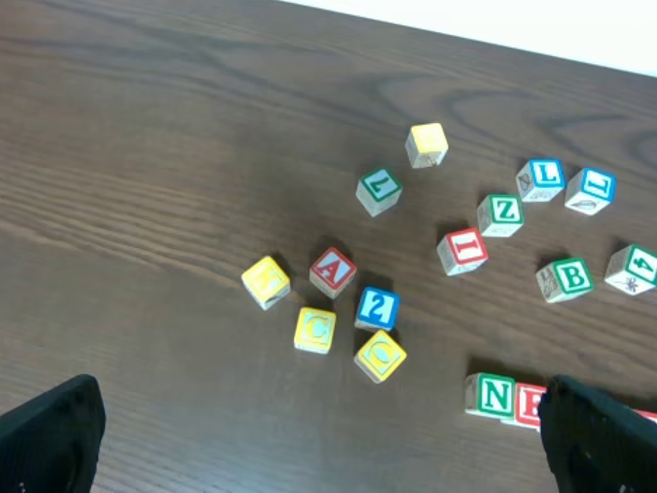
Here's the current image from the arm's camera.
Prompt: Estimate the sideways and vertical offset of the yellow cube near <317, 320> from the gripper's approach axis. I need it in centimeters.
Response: Move 0.1cm to the left and 14.8cm down.

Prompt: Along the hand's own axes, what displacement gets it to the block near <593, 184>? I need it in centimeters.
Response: It's 26.0cm to the right, 6.7cm down and 33.8cm forward in the gripper's frame.

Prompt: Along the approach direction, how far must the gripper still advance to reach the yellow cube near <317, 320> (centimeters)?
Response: Something like 23.4cm.

